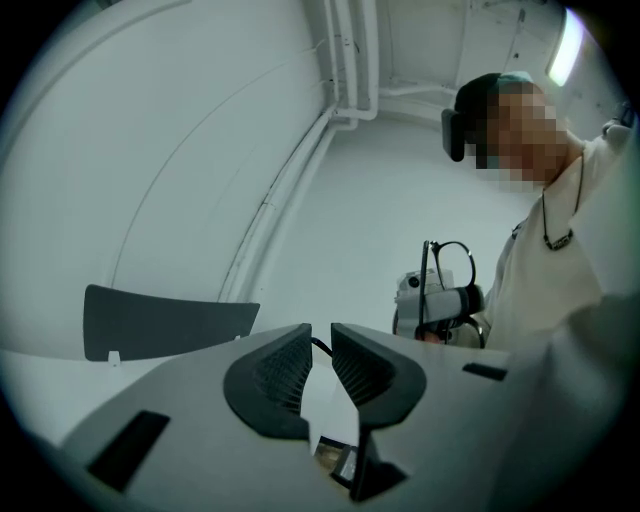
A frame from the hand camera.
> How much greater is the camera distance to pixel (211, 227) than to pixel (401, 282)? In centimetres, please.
34.4
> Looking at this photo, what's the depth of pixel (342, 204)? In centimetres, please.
111.9
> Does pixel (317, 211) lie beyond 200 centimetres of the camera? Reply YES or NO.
NO
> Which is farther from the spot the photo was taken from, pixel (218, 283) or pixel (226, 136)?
pixel (218, 283)
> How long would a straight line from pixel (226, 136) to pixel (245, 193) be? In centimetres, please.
28.7
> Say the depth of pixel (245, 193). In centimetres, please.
69.8
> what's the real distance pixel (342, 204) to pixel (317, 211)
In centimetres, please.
19.9
